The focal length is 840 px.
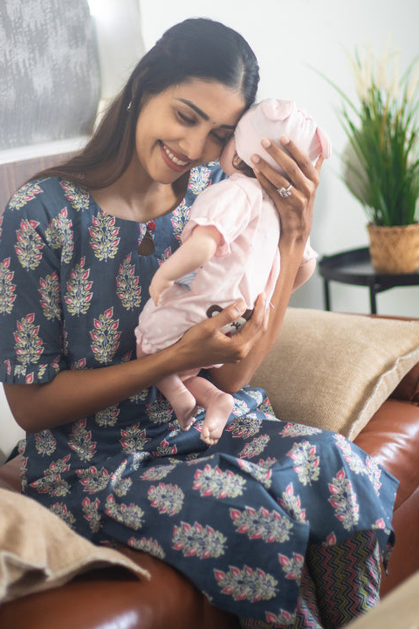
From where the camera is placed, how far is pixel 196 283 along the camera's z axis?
4.75ft

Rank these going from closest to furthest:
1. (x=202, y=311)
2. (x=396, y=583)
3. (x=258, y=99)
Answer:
1. (x=202, y=311)
2. (x=396, y=583)
3. (x=258, y=99)

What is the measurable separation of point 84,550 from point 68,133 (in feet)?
3.78

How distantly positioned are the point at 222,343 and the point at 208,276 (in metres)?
0.12

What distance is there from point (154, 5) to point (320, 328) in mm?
961

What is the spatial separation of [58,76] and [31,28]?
129 mm

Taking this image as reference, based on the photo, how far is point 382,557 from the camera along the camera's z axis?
147cm

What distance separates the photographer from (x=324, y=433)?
1.48 m

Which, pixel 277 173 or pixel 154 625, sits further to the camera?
pixel 277 173

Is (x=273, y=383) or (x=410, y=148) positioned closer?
(x=273, y=383)

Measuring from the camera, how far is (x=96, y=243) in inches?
60.0

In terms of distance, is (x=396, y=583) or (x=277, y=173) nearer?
(x=277, y=173)

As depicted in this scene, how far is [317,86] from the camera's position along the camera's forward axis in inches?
110

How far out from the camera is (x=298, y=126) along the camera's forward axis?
4.81ft

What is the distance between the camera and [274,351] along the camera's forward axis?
202cm

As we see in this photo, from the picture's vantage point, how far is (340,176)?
2813 millimetres

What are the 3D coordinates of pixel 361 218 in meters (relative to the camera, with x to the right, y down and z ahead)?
(0.58, -0.36, 3.15)

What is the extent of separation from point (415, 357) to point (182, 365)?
2.39 feet

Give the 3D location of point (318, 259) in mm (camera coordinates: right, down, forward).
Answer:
(370, -187, 2833)

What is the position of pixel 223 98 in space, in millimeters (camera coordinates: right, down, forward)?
(25, -377, 1450)

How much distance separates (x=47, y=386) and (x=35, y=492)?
223 mm

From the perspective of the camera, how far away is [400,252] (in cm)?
250

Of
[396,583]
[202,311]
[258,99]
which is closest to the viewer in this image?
[202,311]
